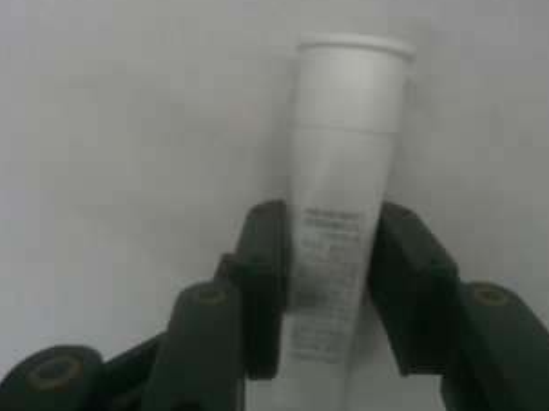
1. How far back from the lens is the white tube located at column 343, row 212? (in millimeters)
Along the camera's viewing axis, the white tube located at column 343, row 212 is 86 millimeters out.
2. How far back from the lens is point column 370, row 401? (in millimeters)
Along the camera's viewing axis, point column 370, row 401 is 118 millimeters out.
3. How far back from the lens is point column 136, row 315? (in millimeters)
Along the camera's viewing axis, point column 136, row 315 is 126 millimeters out.
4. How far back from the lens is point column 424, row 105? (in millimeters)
Along the camera's viewing axis, point column 424, row 105 is 100 millimeters out.
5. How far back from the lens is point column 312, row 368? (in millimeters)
Along the camera's viewing axis, point column 312, row 368 is 80 millimeters out.
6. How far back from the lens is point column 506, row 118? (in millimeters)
Along the camera's viewing axis, point column 506, row 118 is 97 millimeters out.
